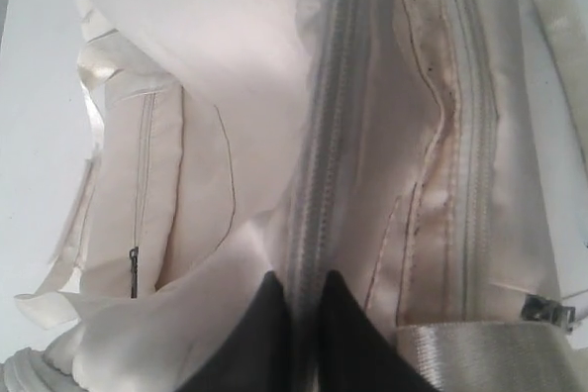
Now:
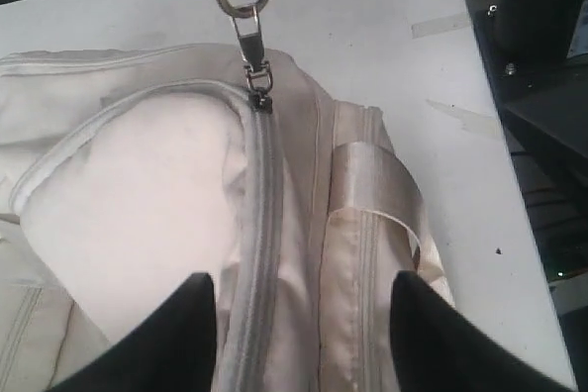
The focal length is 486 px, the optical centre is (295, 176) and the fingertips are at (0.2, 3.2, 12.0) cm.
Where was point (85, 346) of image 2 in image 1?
[202, 128]
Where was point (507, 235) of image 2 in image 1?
out of view
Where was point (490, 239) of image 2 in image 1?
out of view
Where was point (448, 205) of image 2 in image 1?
out of view
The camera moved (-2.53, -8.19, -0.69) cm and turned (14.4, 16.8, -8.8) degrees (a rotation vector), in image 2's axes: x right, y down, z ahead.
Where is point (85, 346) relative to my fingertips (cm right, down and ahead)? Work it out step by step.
In image 1: (202, 128)
Lens distortion: small
Without the rotation = (202, 128) rotated by (-14.4, -16.8, 8.8) degrees = (40, 226)
Shift in y = 226 - 346 = -120 px
Pixels from centre = 226 - 176 = 50 px
Depth = (focal length * move down - pixels from centre * move ahead) / shift = (486 * (-8.19) - 50 * (-0.69)) / (-120) = (-3980.34 - (-34.5)) / (-120) = -3945.84 / (-120) = 32.9 cm
Right of the camera ~ -14.0 cm
Down from the camera ~ 11.4 cm
Offset = (right, down, depth) - fingertips = (-14.0, 11.4, 32.9) - (0.2, 3.2, 12.0) = (-14.2, 8.2, 20.9) cm
Between the fingers? no
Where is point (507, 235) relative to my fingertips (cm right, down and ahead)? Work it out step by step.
In image 1: out of view, so can't triangulate
Depth ~ 33.8 cm
Right of the camera ~ 14.6 cm
Down from the camera ~ 4.0 cm
Offset = (right, down, depth) - fingertips = (14.6, 4.0, 33.8) - (0.2, 3.2, 12.0) = (14.4, 0.8, 21.8) cm
Between the fingers? no
